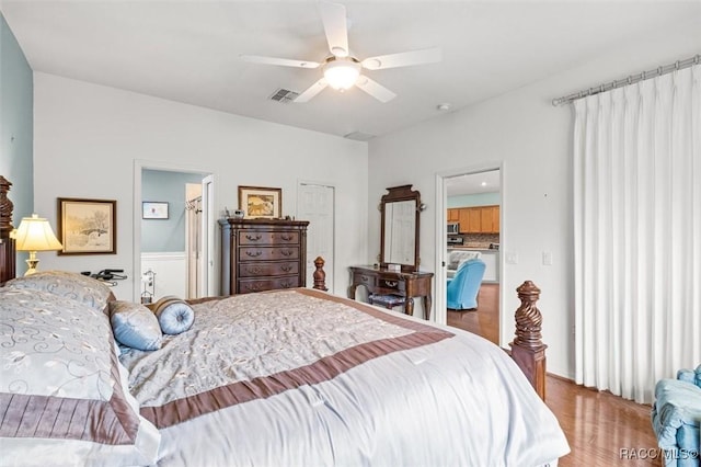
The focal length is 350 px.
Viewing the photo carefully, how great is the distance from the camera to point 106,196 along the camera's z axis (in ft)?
11.5

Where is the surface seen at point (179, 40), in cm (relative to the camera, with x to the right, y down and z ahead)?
(-129, -145, 261)

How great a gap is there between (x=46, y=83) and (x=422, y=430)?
4176mm

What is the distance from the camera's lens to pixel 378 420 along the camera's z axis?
3.55ft

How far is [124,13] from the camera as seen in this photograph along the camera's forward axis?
7.55 feet

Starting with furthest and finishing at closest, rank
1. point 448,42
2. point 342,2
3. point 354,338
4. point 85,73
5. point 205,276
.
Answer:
point 205,276, point 85,73, point 448,42, point 342,2, point 354,338

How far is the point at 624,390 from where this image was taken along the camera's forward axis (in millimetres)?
2658

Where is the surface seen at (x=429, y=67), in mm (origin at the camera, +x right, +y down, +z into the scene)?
(689, -1439, 3016)

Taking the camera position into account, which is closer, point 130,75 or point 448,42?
point 448,42

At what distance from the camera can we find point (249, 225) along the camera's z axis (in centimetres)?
387

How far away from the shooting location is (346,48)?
2234 mm

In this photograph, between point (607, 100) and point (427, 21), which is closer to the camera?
point (427, 21)

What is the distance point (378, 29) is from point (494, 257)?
25.0ft

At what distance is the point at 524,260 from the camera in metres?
3.43

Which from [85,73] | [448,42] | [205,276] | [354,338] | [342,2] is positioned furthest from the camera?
[205,276]

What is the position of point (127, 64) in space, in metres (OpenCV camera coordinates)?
(-1.91, -1.45, 2.99)

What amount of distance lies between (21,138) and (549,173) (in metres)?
4.51

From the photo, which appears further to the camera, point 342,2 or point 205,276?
point 205,276

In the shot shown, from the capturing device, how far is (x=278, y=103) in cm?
387

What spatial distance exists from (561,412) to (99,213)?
440 centimetres

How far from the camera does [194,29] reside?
2.48m

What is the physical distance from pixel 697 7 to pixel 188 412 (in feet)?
11.7

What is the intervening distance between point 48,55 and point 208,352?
3.06m
